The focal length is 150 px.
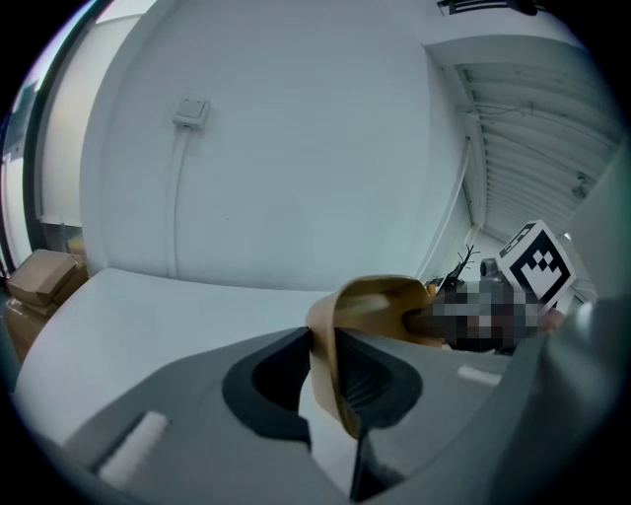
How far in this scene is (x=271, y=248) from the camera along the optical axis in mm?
533

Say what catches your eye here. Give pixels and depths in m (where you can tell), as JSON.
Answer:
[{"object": "thin tan wall", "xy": [380, 301], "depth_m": 0.156}, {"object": "socket", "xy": [189, 111]}]

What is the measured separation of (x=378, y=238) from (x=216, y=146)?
82.2 centimetres

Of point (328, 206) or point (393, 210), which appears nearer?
point (328, 206)

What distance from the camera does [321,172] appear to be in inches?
19.32

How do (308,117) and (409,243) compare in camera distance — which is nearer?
(308,117)

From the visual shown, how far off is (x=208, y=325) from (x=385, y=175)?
877 millimetres

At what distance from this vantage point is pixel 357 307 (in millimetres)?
143

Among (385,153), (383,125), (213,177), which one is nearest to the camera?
(213,177)

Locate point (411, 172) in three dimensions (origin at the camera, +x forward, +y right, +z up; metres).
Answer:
(0.704, 0.539, 0.475)

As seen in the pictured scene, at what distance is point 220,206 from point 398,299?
497mm

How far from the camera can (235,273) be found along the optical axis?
0.505 metres

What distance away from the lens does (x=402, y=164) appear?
647mm

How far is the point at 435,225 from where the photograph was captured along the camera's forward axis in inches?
46.57

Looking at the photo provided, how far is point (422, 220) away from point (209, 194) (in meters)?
1.297

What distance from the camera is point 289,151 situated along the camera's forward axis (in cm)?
40.9

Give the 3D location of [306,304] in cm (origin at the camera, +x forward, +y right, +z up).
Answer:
(50.0, -4.0, -17.3)

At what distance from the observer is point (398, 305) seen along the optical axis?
0.542 ft
